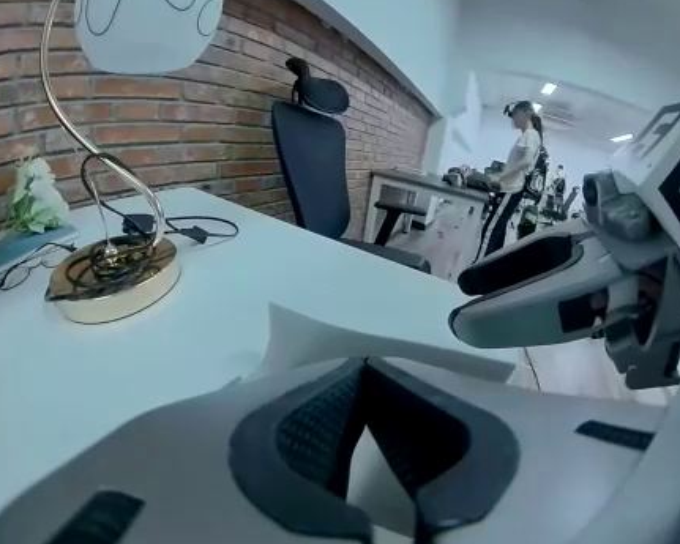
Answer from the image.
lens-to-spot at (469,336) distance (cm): 12
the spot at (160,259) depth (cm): 23
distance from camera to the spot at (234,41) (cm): 51
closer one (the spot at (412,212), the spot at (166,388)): spot at (166,388)
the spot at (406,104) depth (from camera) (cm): 158
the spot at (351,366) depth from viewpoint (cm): 10
